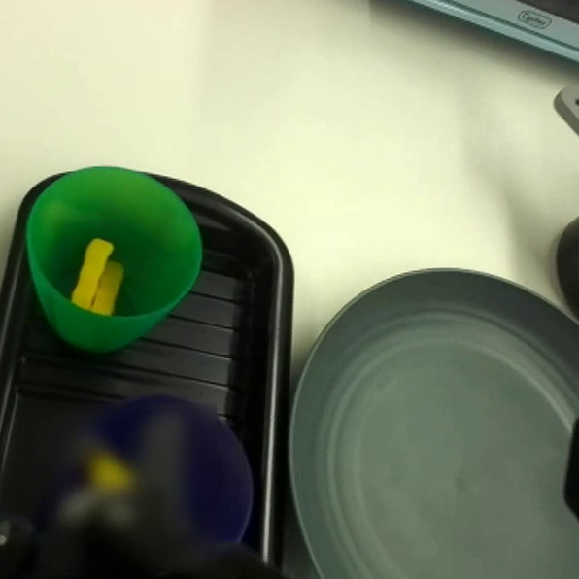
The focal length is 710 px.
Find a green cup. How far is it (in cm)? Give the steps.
Location: (114, 205)
Endpoints: (85, 169), (144, 334)
Span in the image = sqrt((144 - 85)**2 + (334 - 169)**2) = 175 px
Actual span ~ 8.1 cm
Depth = focal length * actual span / span in the image = 710 * 8.1 / 175 = 32.9 cm
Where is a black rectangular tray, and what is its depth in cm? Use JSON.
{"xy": [209, 358], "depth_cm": 39.7}
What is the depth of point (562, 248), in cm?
50.4
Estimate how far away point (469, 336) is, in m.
0.450
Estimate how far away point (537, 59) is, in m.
0.581
